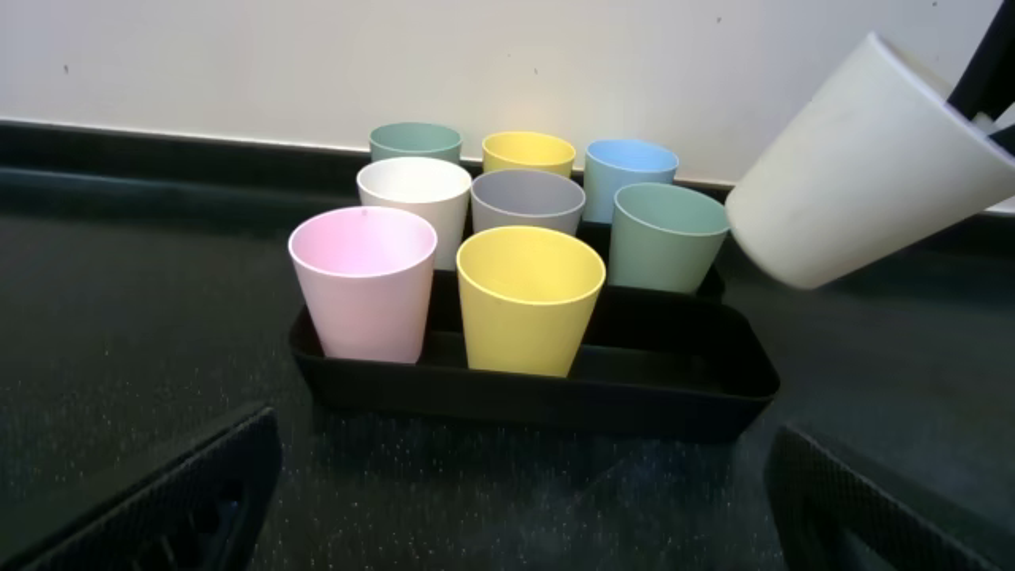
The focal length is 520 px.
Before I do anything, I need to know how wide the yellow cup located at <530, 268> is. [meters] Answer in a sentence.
To fit around the yellow cup located at <530, 268>, the fingers should spread 0.064 meters.

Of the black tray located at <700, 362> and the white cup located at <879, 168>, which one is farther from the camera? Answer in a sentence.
From the camera's viewpoint, the farther of the white cup located at <879, 168> and the black tray located at <700, 362> is the black tray.

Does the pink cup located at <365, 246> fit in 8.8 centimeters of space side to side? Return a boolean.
true

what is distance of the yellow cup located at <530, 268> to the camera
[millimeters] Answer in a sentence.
From where the picture was taken, the yellow cup located at <530, 268> is about 293 millimeters away.

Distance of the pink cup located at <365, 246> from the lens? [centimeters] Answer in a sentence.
In this image, the depth of the pink cup located at <365, 246> is roughly 29.8 centimeters.

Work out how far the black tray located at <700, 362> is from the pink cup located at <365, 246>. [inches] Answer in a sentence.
The black tray located at <700, 362> and the pink cup located at <365, 246> are 9.0 inches apart.

